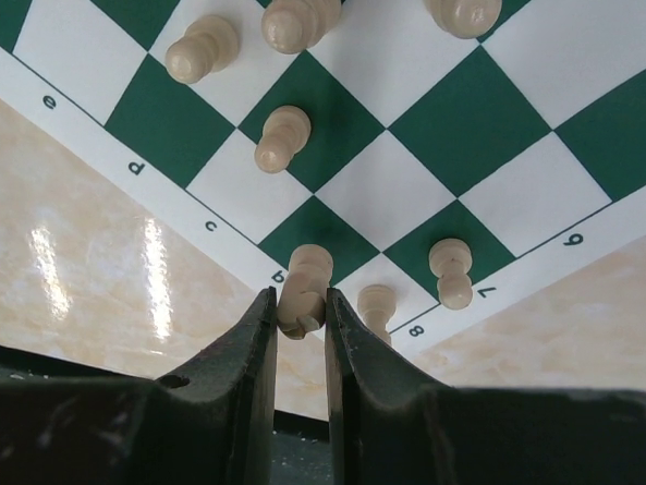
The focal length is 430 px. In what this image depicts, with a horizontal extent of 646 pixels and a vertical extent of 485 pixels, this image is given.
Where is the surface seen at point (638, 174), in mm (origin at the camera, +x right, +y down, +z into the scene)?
(104, -22, 141)

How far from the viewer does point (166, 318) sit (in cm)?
22.1

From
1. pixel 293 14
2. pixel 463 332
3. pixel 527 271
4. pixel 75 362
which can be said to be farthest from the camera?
pixel 75 362

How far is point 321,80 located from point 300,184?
1.57 inches

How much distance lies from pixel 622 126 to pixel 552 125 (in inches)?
0.80

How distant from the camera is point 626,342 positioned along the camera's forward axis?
18.7 cm

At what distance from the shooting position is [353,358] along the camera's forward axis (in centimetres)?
8.7

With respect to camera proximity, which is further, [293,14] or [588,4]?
[588,4]

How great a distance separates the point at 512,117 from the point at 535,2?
0.032m

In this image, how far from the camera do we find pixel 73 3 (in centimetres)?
13.4

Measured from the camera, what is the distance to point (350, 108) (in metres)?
0.142

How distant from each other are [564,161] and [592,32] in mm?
40

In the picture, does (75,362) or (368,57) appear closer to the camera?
(368,57)

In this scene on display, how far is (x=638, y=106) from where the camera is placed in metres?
0.129

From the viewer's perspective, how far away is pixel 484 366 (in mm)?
208

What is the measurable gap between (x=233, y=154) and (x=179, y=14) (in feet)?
0.159

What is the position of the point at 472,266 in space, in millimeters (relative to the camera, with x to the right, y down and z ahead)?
(60, 10, 172)

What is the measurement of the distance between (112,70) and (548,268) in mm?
177

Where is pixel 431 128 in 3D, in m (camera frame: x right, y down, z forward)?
(0.036, -0.038, 0.142)

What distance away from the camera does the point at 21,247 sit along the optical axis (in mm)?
206

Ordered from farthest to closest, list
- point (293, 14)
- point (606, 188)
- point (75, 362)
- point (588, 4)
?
point (75, 362), point (606, 188), point (588, 4), point (293, 14)

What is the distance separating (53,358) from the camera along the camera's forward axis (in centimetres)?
26.1
